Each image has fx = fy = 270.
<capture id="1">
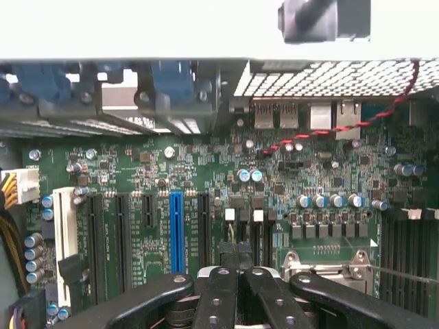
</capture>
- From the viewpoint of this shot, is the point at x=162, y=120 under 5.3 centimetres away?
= no
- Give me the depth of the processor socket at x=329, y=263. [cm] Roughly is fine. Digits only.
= 21
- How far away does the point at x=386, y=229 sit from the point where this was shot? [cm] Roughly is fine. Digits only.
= 21
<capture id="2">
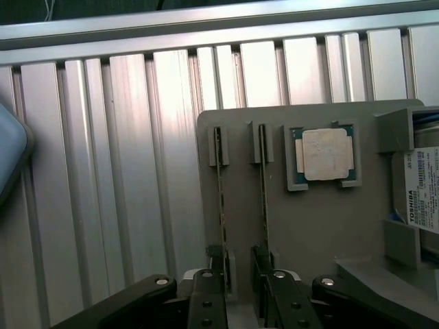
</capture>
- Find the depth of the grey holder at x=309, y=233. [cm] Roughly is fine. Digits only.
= 24
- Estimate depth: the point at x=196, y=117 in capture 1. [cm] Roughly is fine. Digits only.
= 10
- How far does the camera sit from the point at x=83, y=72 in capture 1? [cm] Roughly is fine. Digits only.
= 9
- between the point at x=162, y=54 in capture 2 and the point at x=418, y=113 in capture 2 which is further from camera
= point at x=162, y=54 in capture 2
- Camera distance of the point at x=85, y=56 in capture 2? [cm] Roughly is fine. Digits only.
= 24
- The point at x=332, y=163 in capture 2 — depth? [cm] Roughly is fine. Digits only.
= 23
